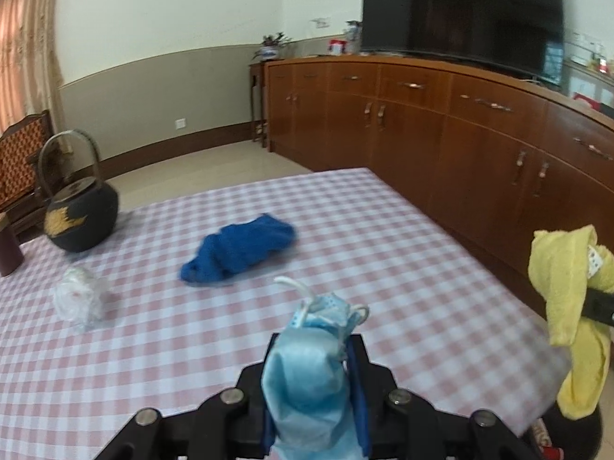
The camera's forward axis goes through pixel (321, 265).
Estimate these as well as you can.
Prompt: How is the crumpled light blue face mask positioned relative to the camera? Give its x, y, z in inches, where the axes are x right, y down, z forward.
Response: (-0.1, 1.4, 3.1)

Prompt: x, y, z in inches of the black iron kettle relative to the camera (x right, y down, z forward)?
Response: (-13.5, -3.2, 11.9)

